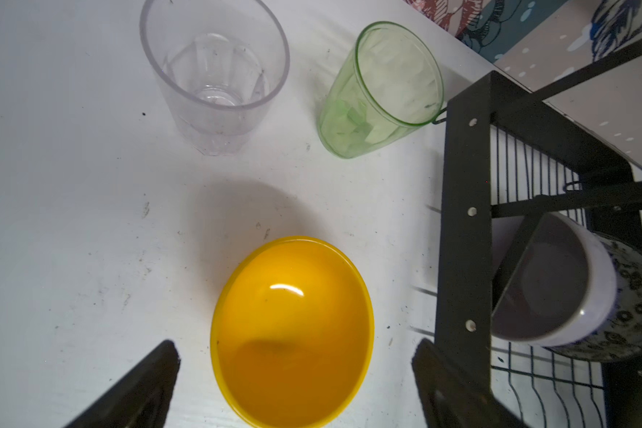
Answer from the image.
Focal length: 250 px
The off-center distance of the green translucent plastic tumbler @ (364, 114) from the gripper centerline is 5.6 cm right.
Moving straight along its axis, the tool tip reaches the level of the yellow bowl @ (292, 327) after 8.2 cm.
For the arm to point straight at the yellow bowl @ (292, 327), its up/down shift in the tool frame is 8.7 cm down.
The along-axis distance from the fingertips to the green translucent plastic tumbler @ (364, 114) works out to 13.6 cm.
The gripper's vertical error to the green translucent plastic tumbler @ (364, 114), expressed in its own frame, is 6.5 cm up.
